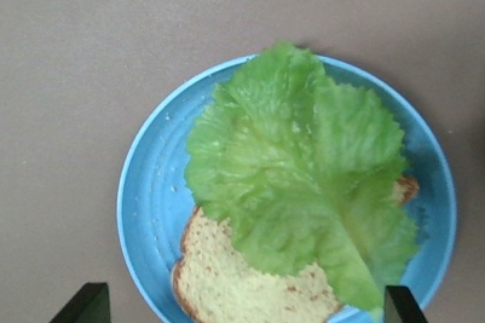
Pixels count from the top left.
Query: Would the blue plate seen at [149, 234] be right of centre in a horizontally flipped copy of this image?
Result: yes
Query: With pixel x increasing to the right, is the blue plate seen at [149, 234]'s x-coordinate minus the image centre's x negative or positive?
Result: negative
